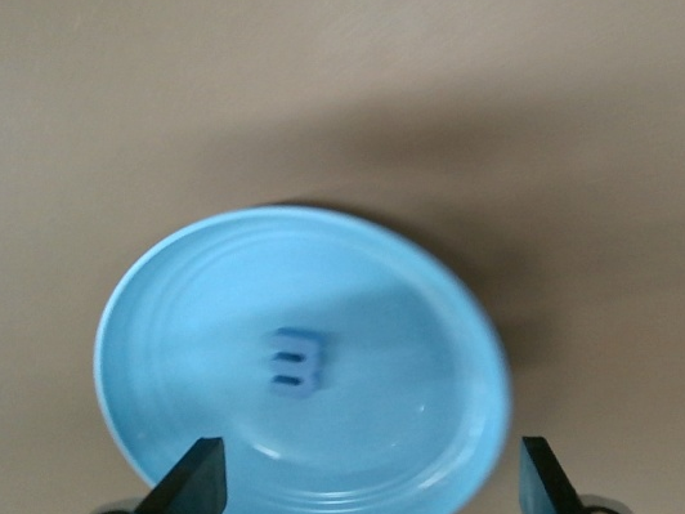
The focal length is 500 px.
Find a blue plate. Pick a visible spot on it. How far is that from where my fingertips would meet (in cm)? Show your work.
Where the fingertips would meet: pixel (374, 448), depth ≈ 16.4 cm
Blue plate: pixel (171, 318), depth ≈ 24.2 cm
Ahead = object depth − fingertip depth = 24.2 − 16.4 = 7.8 cm
Right of the fingertips ≈ -10.4 cm
Down from the fingertips ≈ -3.3 cm
Straight-line distance = √(ahead² + right² + down²) = √(7.8² + (-10.4)² + (-3.3)²) = 13.4 cm
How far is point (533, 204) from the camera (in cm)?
22.7
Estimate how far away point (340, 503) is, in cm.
27.6
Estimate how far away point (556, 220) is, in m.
0.229
